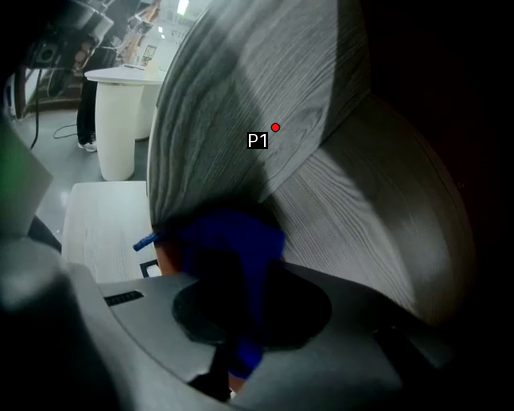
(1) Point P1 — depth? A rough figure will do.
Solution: approximately 7 cm
